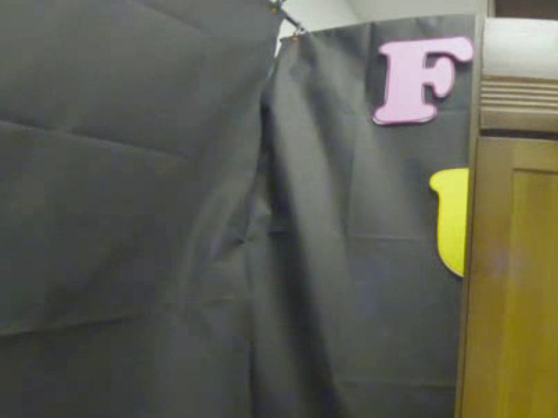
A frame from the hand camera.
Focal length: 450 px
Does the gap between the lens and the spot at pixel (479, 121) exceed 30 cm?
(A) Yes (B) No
A
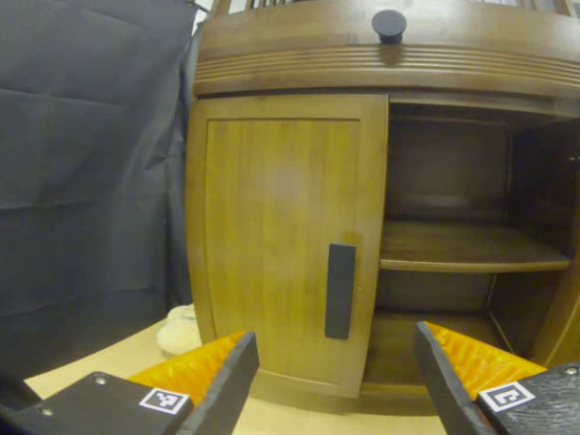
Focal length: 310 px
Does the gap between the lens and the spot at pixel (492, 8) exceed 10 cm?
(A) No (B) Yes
B
